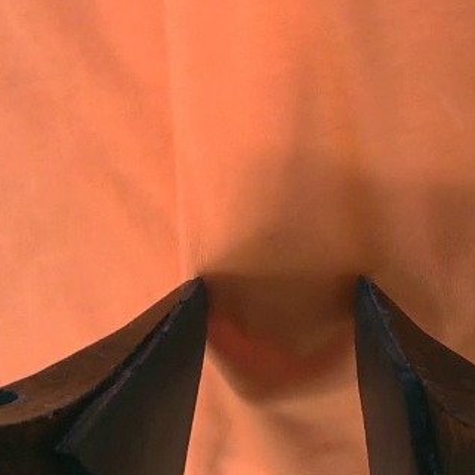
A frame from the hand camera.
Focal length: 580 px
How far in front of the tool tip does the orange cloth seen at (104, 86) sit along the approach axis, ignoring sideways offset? Roughly 3.2 cm.
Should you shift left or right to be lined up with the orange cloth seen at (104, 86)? That's left.
